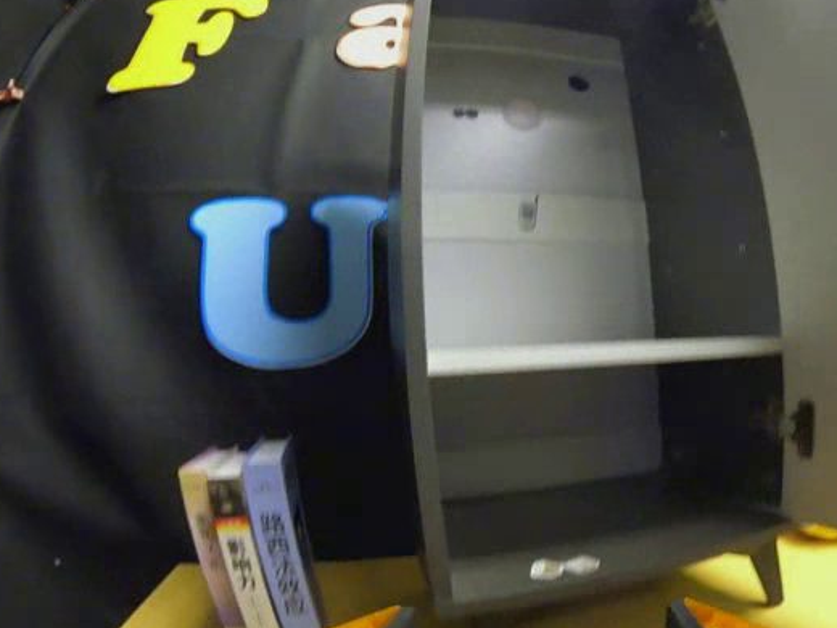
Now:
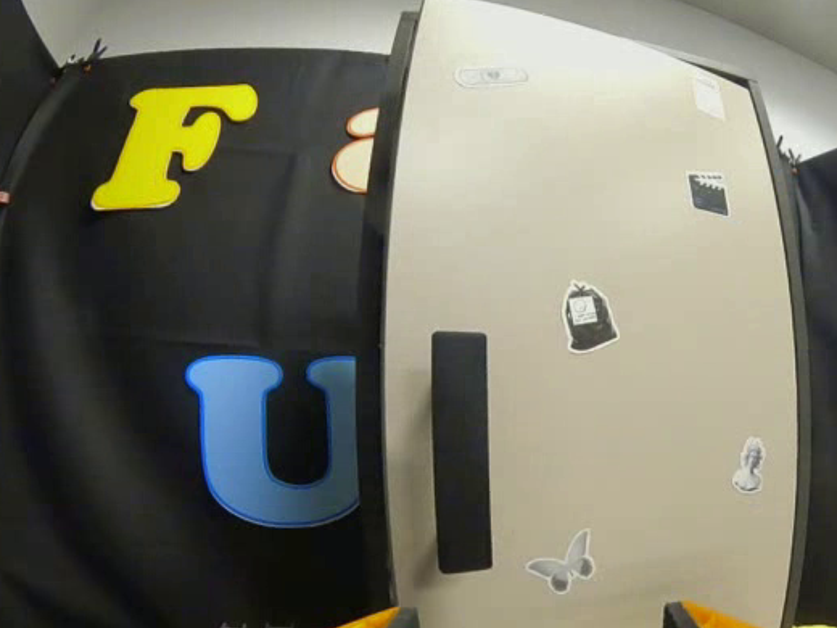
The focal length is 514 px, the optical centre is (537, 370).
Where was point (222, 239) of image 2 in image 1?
[232, 108]
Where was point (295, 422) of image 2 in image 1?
[297, 258]
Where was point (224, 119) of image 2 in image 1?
[237, 16]
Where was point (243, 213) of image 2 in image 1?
[252, 87]
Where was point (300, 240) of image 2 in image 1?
[306, 106]
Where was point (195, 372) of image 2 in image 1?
[200, 218]
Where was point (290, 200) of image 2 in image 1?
[298, 75]
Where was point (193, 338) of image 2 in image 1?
[200, 187]
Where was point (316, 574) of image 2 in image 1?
[314, 410]
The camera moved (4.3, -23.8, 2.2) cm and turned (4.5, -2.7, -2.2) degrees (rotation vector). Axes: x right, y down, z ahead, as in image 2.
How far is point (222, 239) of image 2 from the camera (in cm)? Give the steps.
In image 1: (232, 108)
Lens distortion: too large to triangulate
Depth ~ 70.5 cm
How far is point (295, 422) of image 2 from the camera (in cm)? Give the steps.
In image 1: (297, 258)
Lens distortion: too large to triangulate
Depth ~ 72.6 cm
